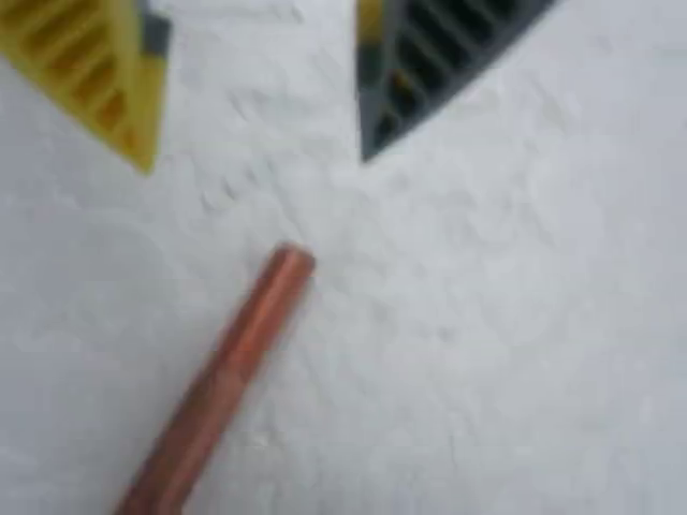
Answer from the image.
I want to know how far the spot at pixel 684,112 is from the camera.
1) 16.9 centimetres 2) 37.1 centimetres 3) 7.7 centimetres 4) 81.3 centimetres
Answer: 1)
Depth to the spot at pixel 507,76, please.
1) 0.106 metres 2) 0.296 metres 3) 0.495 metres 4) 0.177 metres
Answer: 4)
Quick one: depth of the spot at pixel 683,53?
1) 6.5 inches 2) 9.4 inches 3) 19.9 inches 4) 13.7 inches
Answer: 1)
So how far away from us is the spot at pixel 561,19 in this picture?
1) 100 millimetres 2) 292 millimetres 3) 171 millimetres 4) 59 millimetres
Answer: 3)
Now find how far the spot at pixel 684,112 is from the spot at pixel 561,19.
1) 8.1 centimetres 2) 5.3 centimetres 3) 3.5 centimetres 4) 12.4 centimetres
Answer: 2)
